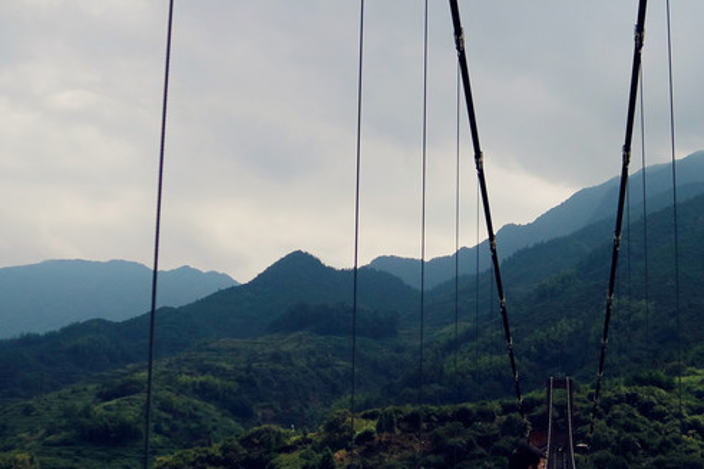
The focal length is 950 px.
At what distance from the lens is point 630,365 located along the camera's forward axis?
76.8 meters

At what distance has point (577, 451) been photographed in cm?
4596

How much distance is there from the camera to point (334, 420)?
57.0 meters

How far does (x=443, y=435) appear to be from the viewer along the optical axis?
164 feet

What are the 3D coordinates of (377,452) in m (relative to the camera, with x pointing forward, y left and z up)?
(50.90, -1.43, -11.90)

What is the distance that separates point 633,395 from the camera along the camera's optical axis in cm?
5721

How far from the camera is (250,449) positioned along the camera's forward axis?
194 ft

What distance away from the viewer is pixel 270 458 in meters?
55.8

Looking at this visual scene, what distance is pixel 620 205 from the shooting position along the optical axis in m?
21.8

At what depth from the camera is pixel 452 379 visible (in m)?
75.5
